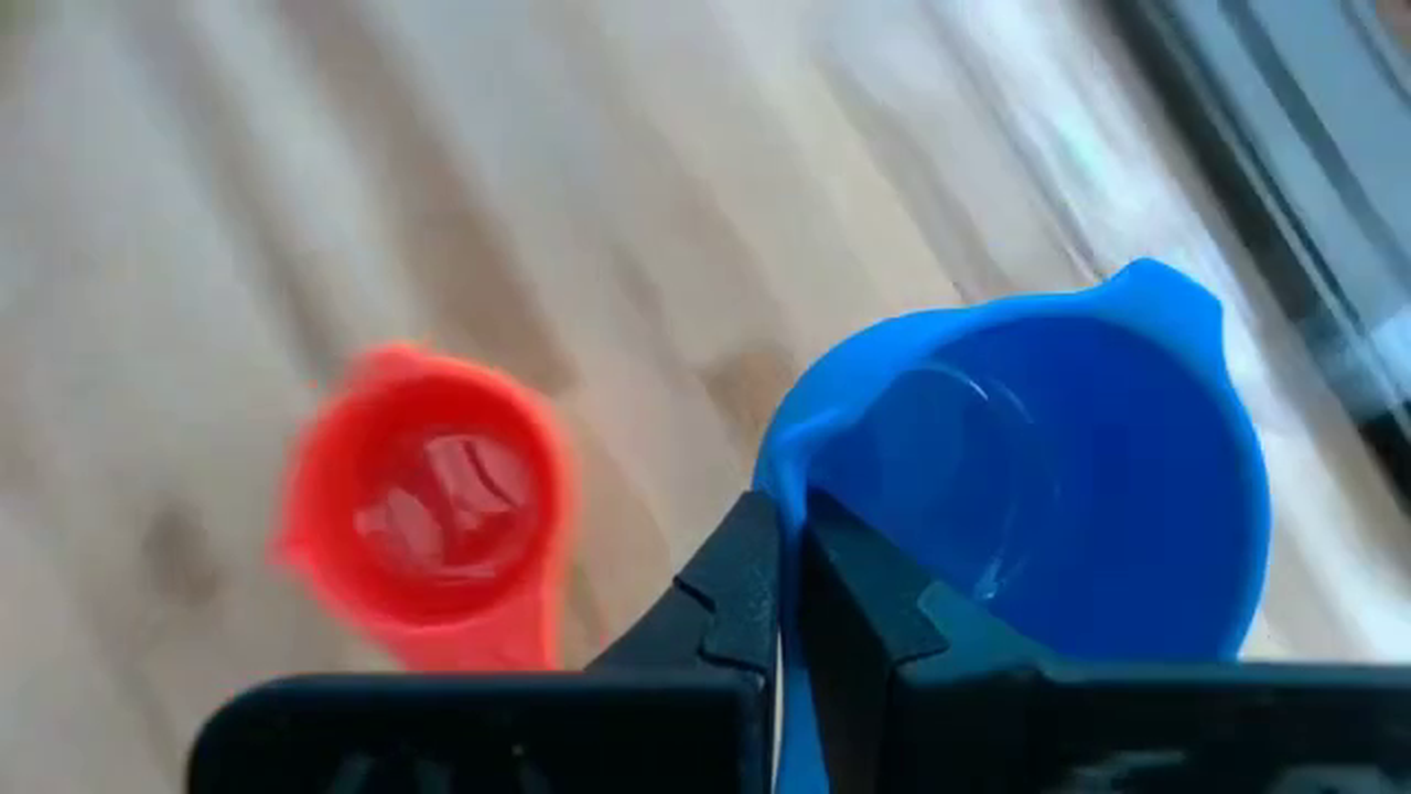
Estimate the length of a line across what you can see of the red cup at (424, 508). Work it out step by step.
Physical size: about 8.3 cm
Endpoints: (284, 493), (567, 524)
Apparent size = sqrt((567 - 284)^2 + (524 - 493)^2) = 285 px
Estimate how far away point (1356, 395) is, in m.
0.34
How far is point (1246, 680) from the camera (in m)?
0.04
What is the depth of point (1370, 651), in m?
0.33
